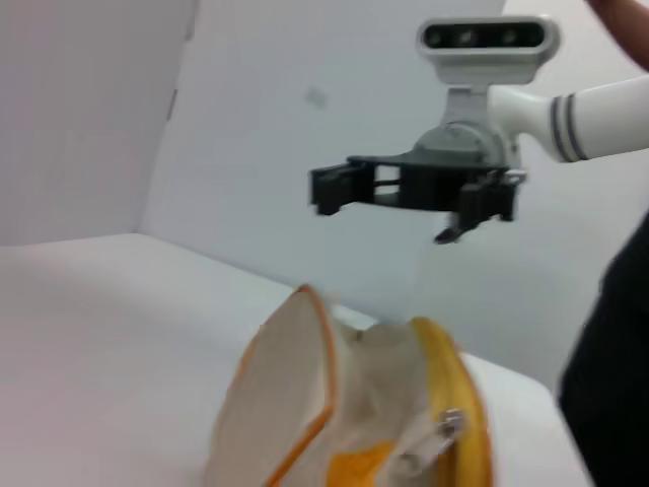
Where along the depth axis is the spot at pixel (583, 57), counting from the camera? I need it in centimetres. Somewhere near 170.0 centimetres.
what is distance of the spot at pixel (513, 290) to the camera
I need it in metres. The depth is 1.696 metres.
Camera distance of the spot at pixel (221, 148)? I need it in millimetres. 890 millimetres, roughly.
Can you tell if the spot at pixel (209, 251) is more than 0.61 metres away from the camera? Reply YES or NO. YES
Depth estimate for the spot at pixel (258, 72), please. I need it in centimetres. Around 87.1 centimetres.
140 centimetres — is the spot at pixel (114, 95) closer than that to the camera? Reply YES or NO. YES
